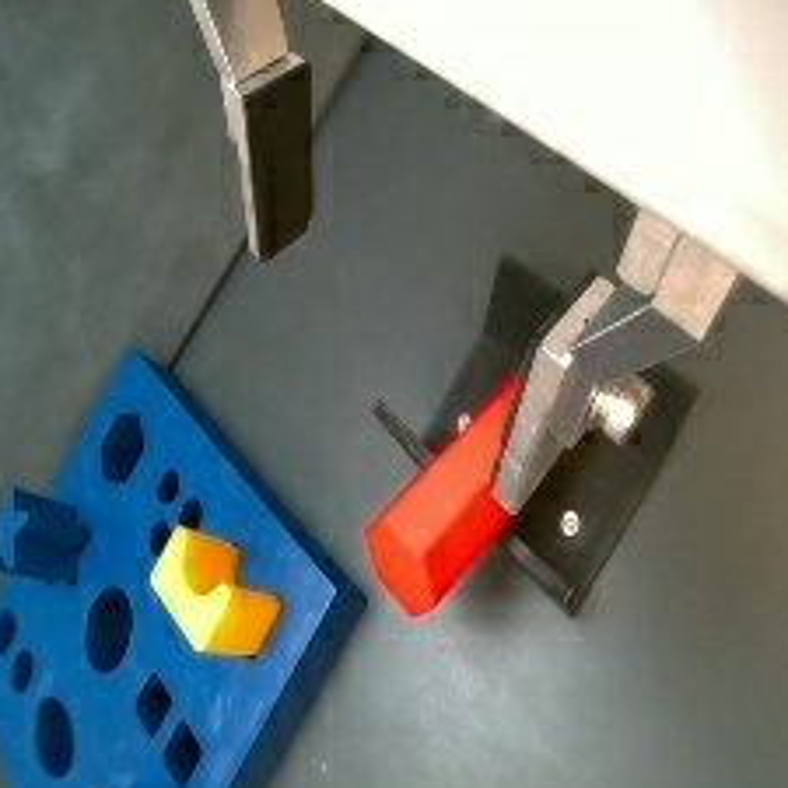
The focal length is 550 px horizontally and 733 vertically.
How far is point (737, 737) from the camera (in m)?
0.264
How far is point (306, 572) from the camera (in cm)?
31.9
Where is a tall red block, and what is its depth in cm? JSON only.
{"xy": [436, 527], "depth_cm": 22.7}
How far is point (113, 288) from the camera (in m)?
0.434
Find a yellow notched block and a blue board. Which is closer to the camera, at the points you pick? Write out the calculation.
Yellow notched block: pixel (194, 576), depth ≈ 29.7 cm
Blue board: pixel (85, 684), depth ≈ 36.7 cm
Depths: 29.7 < 36.7
Closer to the camera: yellow notched block
